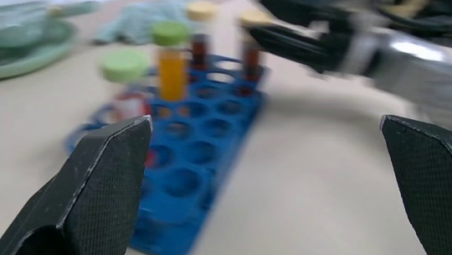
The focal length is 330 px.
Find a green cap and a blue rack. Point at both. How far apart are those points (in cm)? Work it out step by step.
Green cap: at (168, 33), depth ≈ 29.7 cm
Blue rack: at (200, 131), depth ≈ 29.9 cm
Gap in the image plane ≈ 9.2 cm
Depth gap = 29.9 − 29.7 = 0.2 cm
Straight-line distance = √(gap in the image plane² + depth gap²) = √(9.2² + 0.2²) = 9.2 cm
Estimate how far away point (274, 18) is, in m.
0.382
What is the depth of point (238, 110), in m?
0.342
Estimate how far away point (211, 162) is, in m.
0.270
